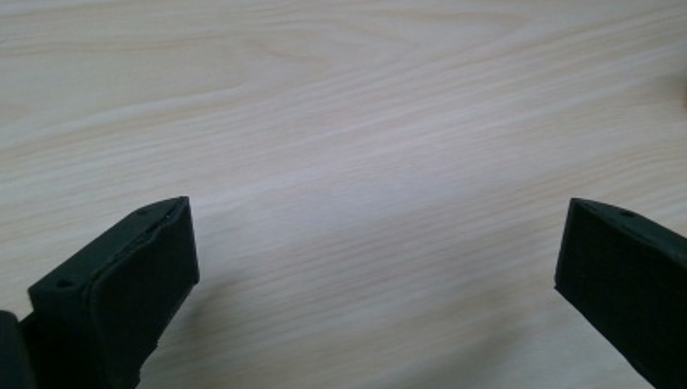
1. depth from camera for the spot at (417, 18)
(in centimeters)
16.7
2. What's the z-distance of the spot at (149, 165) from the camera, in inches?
4.8
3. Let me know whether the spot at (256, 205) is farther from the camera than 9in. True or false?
False.
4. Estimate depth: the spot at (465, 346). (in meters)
0.103
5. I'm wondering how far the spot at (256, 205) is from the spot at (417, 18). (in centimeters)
11.1
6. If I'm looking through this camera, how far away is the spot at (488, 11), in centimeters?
17.2
